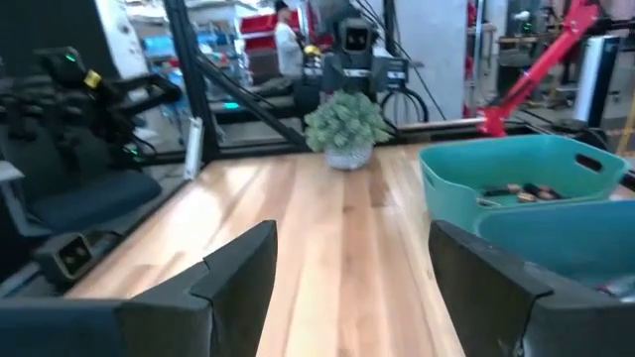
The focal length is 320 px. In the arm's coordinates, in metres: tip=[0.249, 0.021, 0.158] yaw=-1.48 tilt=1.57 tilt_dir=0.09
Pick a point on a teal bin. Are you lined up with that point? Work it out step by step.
Teal bin: pixel (466, 167)
Spot straight below the gripper: below the picture
Error right in the picture ≈ 0.195 m
Error up in the picture ≈ 0.354 m
Picture right, in the arm's axes = (cos(yaw), sin(yaw)) = (cos(-1.48), sin(-1.48)) = (0.091, -0.996)
Picture up, in the arm's axes = (-sin(yaw), cos(yaw)) = (0.996, 0.091)
Move = error right · picture right + error up · picture up = 0.195 · (0.091, -0.996) + 0.354 · (0.996, 0.091) = (0.370, -0.162) m
Goal = tip + move = (0.249, 0.021) + (0.370, -0.162) = (0.619, -0.141) m
Length of the move = √(0.370² + (-0.162)²) = 0.404 m
Lined up (within 0.02 m)? 0.404 ≥ 0.02, so no
